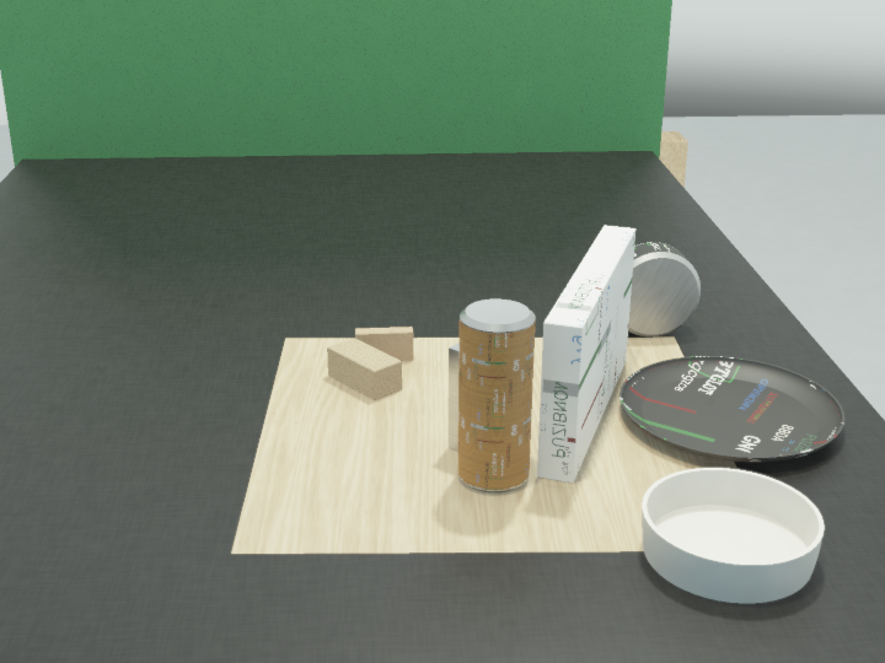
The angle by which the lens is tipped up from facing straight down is 66°.
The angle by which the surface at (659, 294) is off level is 90°.
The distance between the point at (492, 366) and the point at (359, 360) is 212 millimeters.
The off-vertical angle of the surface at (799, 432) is 90°.
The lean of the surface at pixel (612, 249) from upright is 90°.
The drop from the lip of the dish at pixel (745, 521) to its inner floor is 27 millimeters.
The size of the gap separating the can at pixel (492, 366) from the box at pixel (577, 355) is 6 millimeters.
